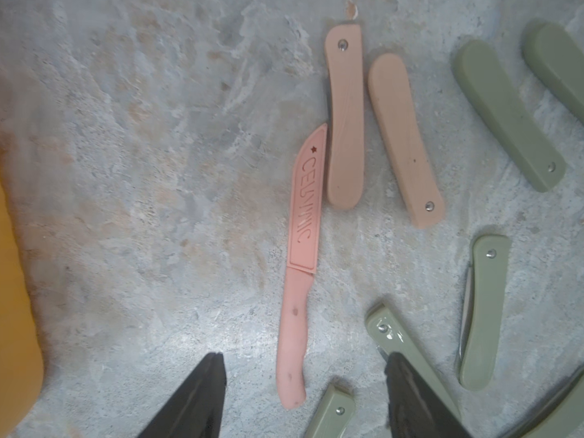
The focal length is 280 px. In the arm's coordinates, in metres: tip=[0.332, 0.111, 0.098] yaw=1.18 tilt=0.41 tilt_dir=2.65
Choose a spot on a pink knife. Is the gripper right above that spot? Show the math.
Pink knife: at (310, 163)
Going straight down, the gripper lands at: (300, 282)
Error right in the image ≈ 0.006 m
Error up in the image ≈ 0.070 m
Image right, in the arm's axes = (cos(yaw), sin(yaw)) = (cos(1.18), sin(1.18)) = (0.381, 0.925)
Image up, in the arm's axes = (-sin(yaw), cos(yaw)) = (-0.925, 0.381)
Move = error right · image right + error up · image up = 0.006 · (0.381, 0.925) + 0.070 · (-0.925, 0.381) = (-0.062, 0.032) m
Target = tip + move = (0.332, 0.111) + (-0.062, 0.032) = (0.270, 0.143) m
Distance to move = √((-0.062)² + 0.032²) = 0.070 m
Lined up (within 0.02 m)? 0.070 ≥ 0.02, so no
